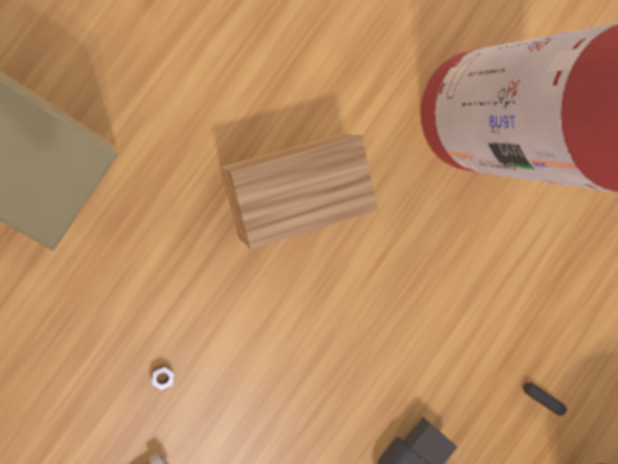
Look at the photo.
(1) is the nut at (164, 382) behind the bottle at (600, 107) depth-wise
Solution: Yep.
(2) Please determine whether pixel (42, 58) is closer to the camera than the plug at (415, 460).
Solution: Yep.
(3) Please report how much more distance separates the camera from pixel (494, 9) than from pixel (17, 51). No need to be exact.
Solution: Approximately 0.07 metres.
(4) Any idea how far the nut at (164, 382) is from the plug at (415, 460)? No need to be exact.
Solution: Approximately 0.14 metres.
(5) what is distance of pixel (282, 351) to the camera
No need to be exact.
Solution: Approximately 0.31 metres.
(6) Pixel (146, 216) is how far from the camera? No need to be exact.
Solution: Approximately 0.27 metres.
(7) Where along the depth axis is pixel (597, 152), counting from the camera? No need to be exact.
Solution: Approximately 0.21 metres.
